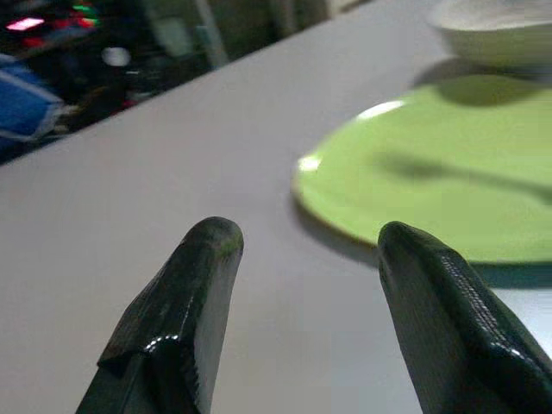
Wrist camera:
| distance camera to pixel column 285, row 221 | 10.4 inches. |
| pixel column 103, row 58 depth | 34.8 inches. |
| pixel column 124, row 96 distance from lens | 35.7 inches. |
| pixel column 130, row 28 minus pixel column 402, row 285 depth | 31.7 inches. |
| pixel column 84, row 44 depth estimate | 34.2 inches. |
| depth reading for pixel column 152, row 300 | 2.5 inches. |
| pixel column 285, row 221 → pixel column 152, row 300 length | 7.9 inches. |
| line length pixel column 124, row 96 to pixel column 103, row 58 | 4.0 inches. |
